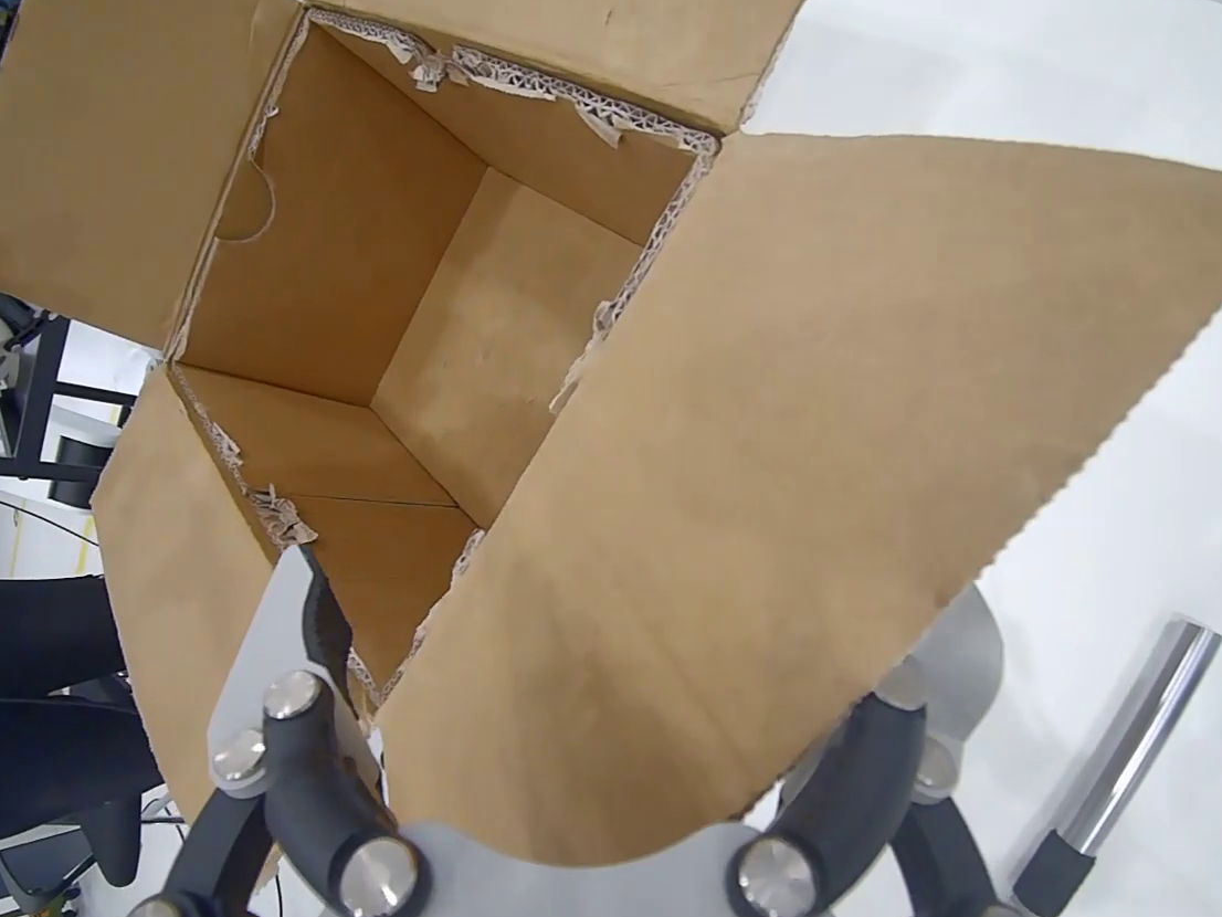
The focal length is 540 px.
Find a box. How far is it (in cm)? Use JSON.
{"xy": [370, 210], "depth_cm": 39.8}
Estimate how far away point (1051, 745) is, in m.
0.216
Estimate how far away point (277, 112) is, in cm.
32.6
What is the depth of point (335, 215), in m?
0.384
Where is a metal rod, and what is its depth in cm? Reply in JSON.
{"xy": [1186, 651], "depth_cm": 19.3}
